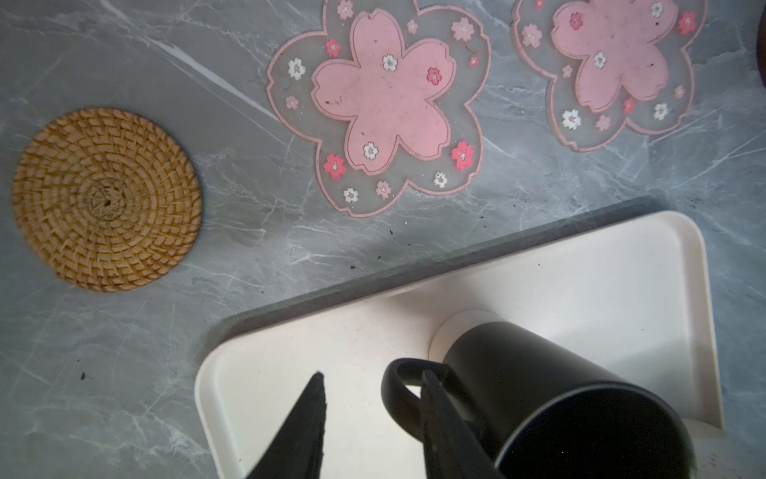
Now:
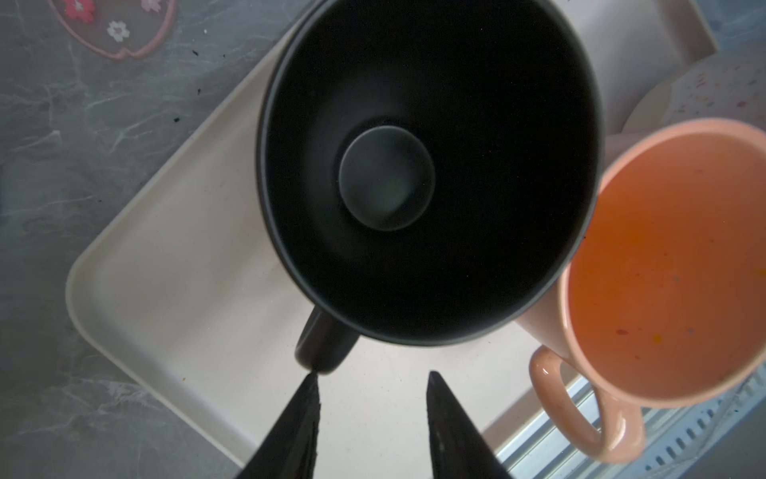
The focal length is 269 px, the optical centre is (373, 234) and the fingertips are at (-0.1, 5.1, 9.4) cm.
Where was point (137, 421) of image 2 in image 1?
[176, 474]
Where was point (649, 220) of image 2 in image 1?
out of view
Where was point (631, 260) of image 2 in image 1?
out of view
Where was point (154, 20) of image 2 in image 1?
[378, 201]
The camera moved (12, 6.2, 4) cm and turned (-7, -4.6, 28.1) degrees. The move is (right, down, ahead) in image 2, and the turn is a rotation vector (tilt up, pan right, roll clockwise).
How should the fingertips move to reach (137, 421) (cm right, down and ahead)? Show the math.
In image 1: (176, 474)
Lens distortion: small
With the camera's turn undone = (176, 474) rotated by (7, 4.6, -28.1) degrees = (333, 463)
Disparity in x = 333 − 137 = 196 px
Pixels from centre = 333 − 373 = -40 px
Depth = (focal length × move right − pixels from centre × move ahead) / disparity = (269 × 12 − (-40) × 4) / 196 = (3228 − (-160)) / 196 = 3388 / 196 = 17.3 cm
Right of the camera ≈ -15.2 cm
Down from the camera ≈ 11.3 cm
Offset = (right, down, depth) − fingertips = (-15.2, 11.3, 17.3) − (-0.1, 5.1, 9.4) = (-15.1, 6.2, 7.9) cm
Between the fingers? no
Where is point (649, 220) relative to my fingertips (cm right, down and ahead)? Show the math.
In image 1: out of view, so can't triangulate
Depth by eye ≈ 12.9 cm
Right of the camera = (x − centre x) × depth / focal length = (649 − 373) × 12.9 / 269 = 13.2 cm
Down from the camera = (y − centre y) × depth / focal length = (220 − 234) × 12.9 / 269 = -0.7 cm
Offset = (right, down, depth) − fingertips = (13.2, -0.7, 12.9) − (-0.1, 5.1, 9.4) = (13.3, -5.8, 3.5) cm
Between the fingers? no
